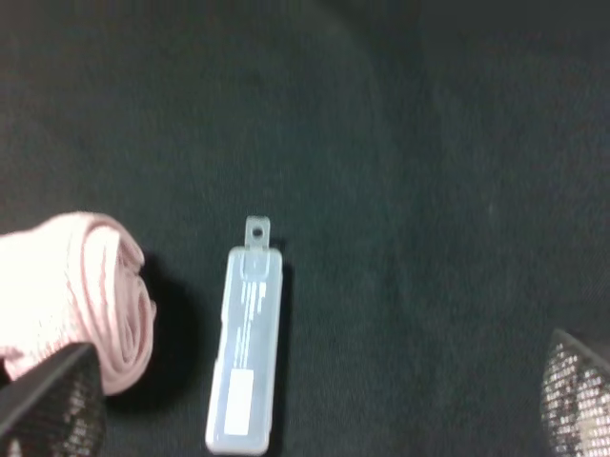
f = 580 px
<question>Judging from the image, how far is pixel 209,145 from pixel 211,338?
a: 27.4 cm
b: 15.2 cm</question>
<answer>b</answer>
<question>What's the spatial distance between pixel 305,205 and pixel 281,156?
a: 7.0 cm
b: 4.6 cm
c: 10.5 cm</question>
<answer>b</answer>
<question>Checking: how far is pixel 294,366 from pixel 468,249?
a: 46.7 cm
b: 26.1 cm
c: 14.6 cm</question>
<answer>c</answer>
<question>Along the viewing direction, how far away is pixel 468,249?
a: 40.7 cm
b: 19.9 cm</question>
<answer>a</answer>
